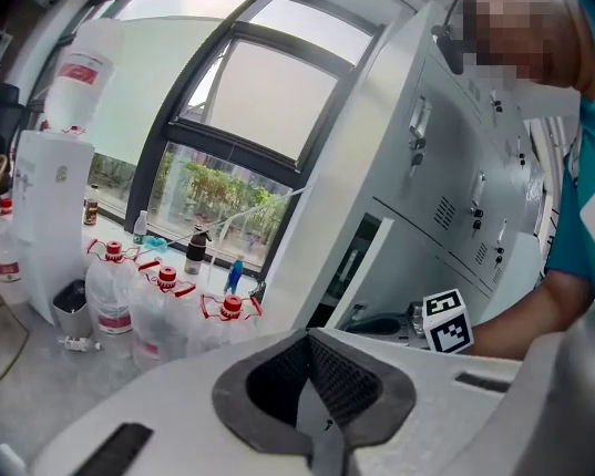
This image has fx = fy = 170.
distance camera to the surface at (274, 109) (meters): 0.893
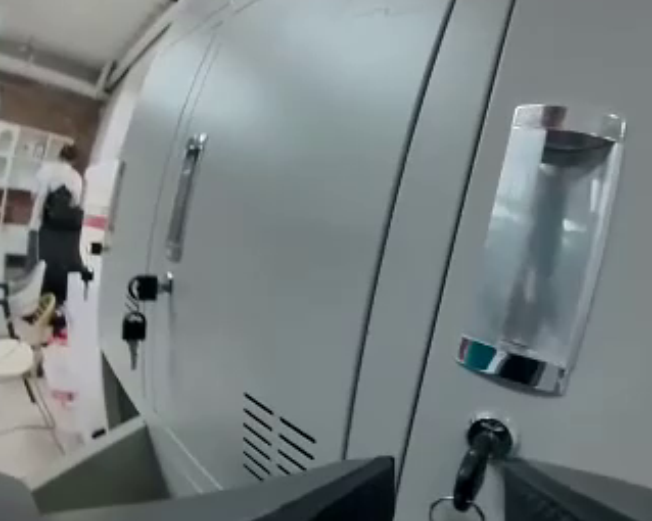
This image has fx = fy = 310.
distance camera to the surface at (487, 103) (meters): 0.113
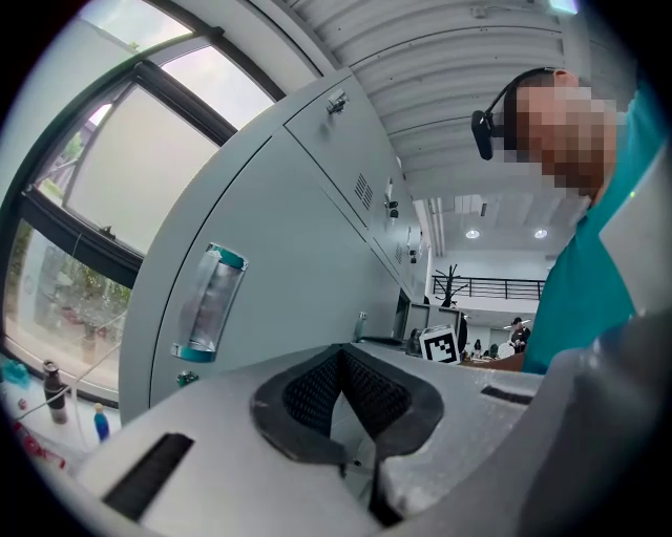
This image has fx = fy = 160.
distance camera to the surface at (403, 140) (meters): 1.287
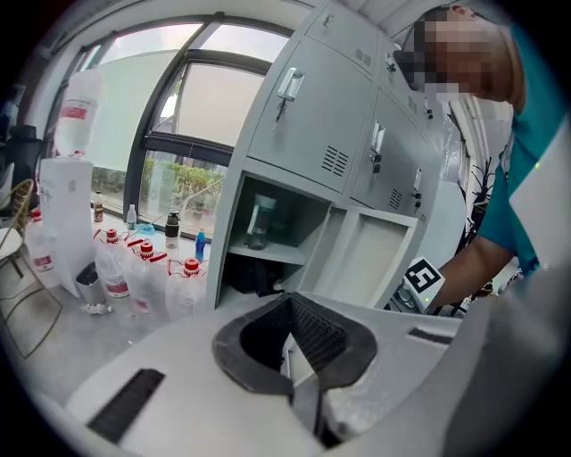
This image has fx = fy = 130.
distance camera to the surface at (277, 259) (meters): 0.432
